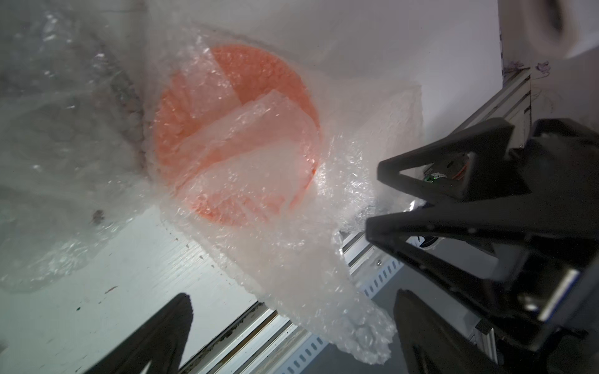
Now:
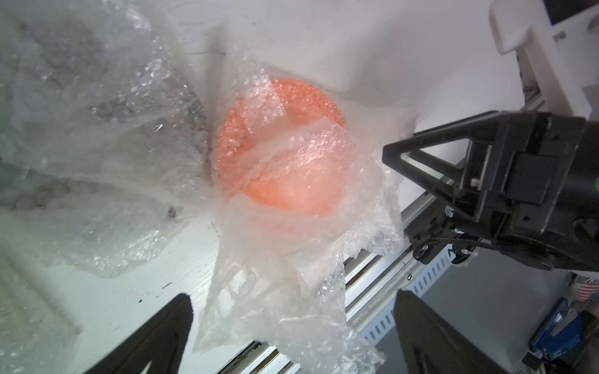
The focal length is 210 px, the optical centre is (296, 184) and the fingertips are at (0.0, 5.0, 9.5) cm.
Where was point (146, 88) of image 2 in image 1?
[38, 57]
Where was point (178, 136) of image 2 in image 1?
[98, 121]
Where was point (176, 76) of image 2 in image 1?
[84, 42]
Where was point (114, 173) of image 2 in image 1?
[7, 171]
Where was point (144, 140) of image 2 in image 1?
[49, 126]
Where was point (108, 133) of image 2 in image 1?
out of view
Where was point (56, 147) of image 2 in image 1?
out of view
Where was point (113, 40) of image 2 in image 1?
out of view
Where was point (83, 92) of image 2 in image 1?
out of view
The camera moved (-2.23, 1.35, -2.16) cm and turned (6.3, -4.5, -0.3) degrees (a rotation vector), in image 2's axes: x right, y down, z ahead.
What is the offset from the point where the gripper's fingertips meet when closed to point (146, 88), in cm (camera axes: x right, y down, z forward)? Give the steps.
Match in image 1: (38, 57)
Lens distortion: small
Corrected for the turn = (38, 57) rotated by (-6.3, 4.5, 0.3) degrees = (88, 94)
Parallax in x = 88 − 146 = -58 px
Pixels from centre = 88 − 296 = -208 px
Depth = (focal length × move right − pixels from centre × move ahead) ÷ parallax = (210 × (-2.23) − (-208) × (-2.16)) ÷ (-58) = (-468.3 − 449.28) ÷ (-58) = -917.58 ÷ (-58) = 15.8 cm
Right of the camera ≈ -11.3 cm
Down from the camera ≈ -6.8 cm
Offset = (right, down, depth) − fingertips = (-11.3, -6.8, 15.8) − (0.0, 5.0, 9.5) = (-11.3, -11.8, 6.3) cm
Is that point where the fingertips would close? no
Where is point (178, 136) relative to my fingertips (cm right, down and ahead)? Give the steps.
Match in image 1: (98, 121)
Lens distortion: small
Corrected for the turn = (98, 121) rotated by (-6.3, 4.5, 0.3) degrees = (132, 148)
Parallax in x = 132 − 178 = -46 px
Pixels from centre = 132 − 296 = -164 px
Depth = (focal length × move right − pixels from centre × move ahead) ÷ parallax = (210 × (-2.23) − (-164) × (-2.16)) ÷ (-46) = (-468.3 − 354.24) ÷ (-46) = -822.54 ÷ (-46) = 17.9 cm
Right of the camera ≈ -10.1 cm
Down from the camera ≈ -3.9 cm
Offset = (right, down, depth) − fingertips = (-10.1, -3.9, 17.9) − (0.0, 5.0, 9.5) = (-10.1, -8.9, 8.4) cm
Is that point where the fingertips would close? no
